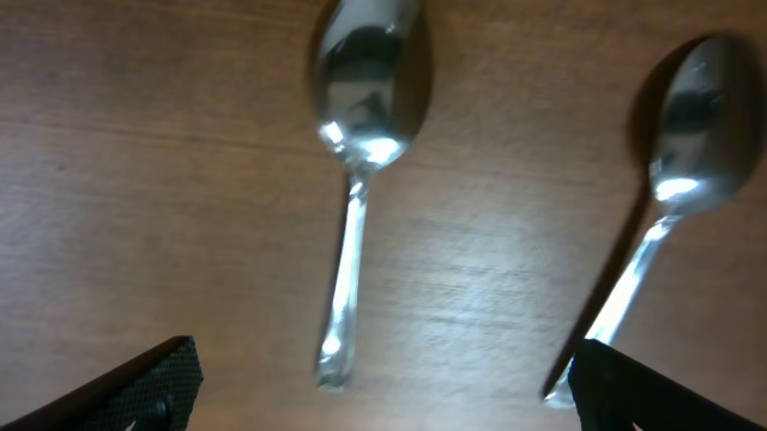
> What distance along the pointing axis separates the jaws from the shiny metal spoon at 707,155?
Looks like 6.9 cm.
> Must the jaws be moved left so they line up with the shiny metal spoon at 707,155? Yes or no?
No
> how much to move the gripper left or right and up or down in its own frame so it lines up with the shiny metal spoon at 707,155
It's 12.2 cm right and 3.1 cm up.
